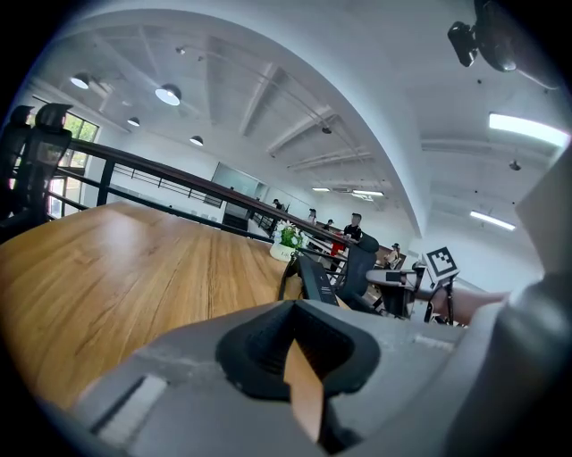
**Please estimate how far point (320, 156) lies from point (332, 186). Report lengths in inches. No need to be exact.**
53 inches.

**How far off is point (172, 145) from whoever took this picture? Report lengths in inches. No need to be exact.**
148 inches.

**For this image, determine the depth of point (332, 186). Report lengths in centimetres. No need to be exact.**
508 centimetres.

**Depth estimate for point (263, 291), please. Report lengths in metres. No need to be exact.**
0.36 metres.

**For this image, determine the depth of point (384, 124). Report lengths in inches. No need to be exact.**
46 inches.

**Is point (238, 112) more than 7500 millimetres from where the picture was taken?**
No.

